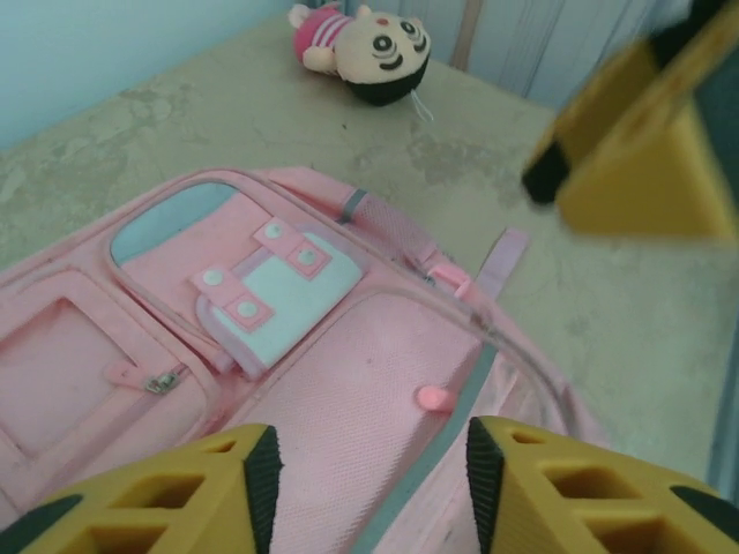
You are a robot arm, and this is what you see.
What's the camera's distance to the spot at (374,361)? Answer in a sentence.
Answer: Seen from the camera, the spot at (374,361) lies at a depth of 26.9 centimetres.
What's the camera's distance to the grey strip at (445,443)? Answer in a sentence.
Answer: Seen from the camera, the grey strip at (445,443) lies at a depth of 24.0 centimetres.
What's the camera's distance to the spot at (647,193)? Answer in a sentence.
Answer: Seen from the camera, the spot at (647,193) lies at a depth of 10.1 centimetres.
